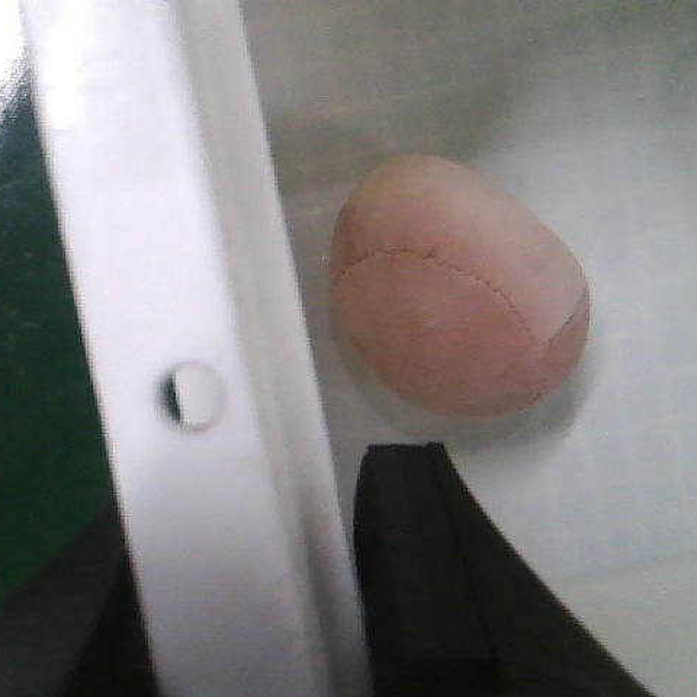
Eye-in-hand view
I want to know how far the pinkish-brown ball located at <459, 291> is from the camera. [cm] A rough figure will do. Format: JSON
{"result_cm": 20}
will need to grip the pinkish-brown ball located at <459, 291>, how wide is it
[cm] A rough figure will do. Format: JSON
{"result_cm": 9}
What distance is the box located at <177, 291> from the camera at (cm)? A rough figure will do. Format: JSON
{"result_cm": 7}
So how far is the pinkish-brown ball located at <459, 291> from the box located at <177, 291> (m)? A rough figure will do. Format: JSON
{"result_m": 0.15}
